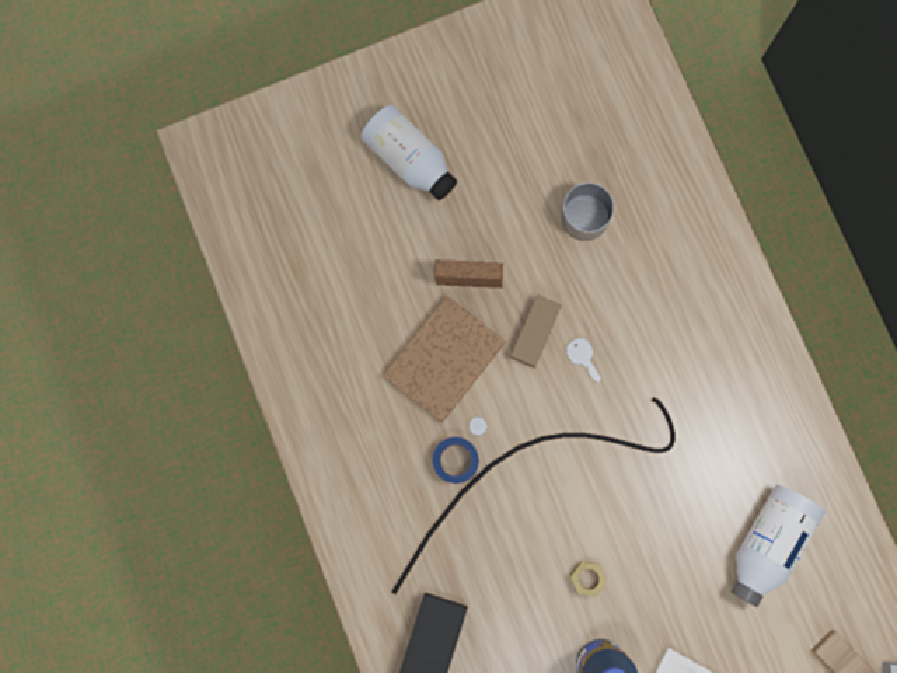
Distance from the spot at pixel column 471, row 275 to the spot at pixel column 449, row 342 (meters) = 0.079
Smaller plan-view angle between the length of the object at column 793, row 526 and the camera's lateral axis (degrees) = 59
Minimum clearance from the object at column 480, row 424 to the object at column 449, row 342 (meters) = 0.022
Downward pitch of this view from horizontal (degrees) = 82
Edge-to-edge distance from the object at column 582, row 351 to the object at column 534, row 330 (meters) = 0.022
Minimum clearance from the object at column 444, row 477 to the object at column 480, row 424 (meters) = 0.009
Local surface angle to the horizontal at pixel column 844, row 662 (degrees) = 0
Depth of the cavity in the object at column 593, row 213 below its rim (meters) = 0.043
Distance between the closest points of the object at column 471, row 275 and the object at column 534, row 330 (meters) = 0.037
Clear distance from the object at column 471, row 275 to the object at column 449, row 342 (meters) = 0.012
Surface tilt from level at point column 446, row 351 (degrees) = 0
